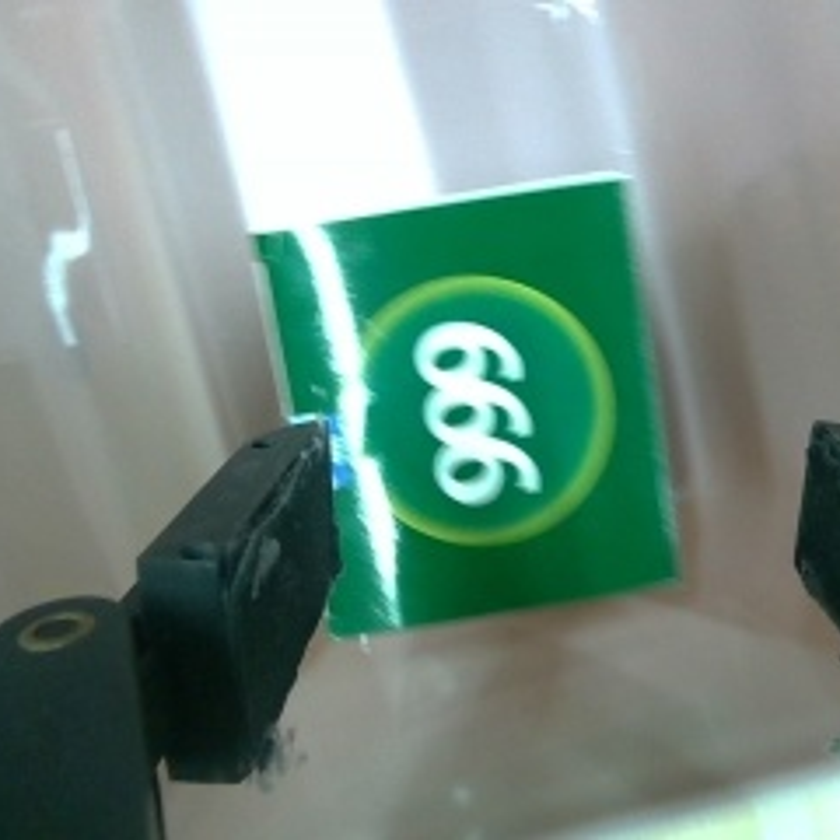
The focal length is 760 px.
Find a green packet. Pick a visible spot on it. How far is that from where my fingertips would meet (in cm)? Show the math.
Where the fingertips would meet: at (559, 463), depth ≈ 11.2 cm
Green packet: at (460, 337), depth ≈ 15.5 cm
Ahead = object depth - fingertip depth = 15.5 - 11.2 = 4.3 cm
Right of the fingertips ≈ -1.7 cm
Down from the fingertips ≈ -2.3 cm
Total distance = √(ahead² + right² + down²) = √(4.3² + (-1.7)² + (-2.3)²) = 5.2 cm
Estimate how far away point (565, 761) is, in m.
0.24
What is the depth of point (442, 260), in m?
0.15
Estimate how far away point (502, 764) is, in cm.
24.4
